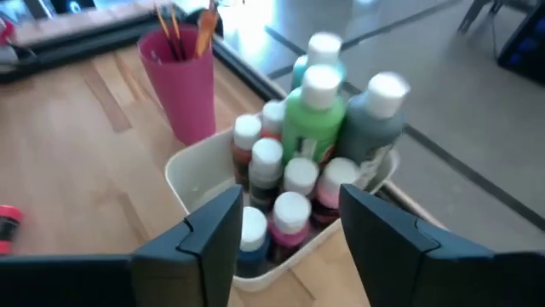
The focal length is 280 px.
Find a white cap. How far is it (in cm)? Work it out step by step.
Location: (292, 204)
Opposite edges: (292, 192), (292, 234)
Apparent size = 234 - 192 = 42 px
Physical size ≈ 3.2 cm
Depth = focal length × physical size / apparent size = 280 × 3.2 / 42 = 21.3 cm
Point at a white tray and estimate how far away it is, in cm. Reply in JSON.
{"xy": [199, 166], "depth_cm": 29.2}
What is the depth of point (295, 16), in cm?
244.9
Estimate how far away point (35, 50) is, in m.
0.47
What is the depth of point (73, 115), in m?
0.40
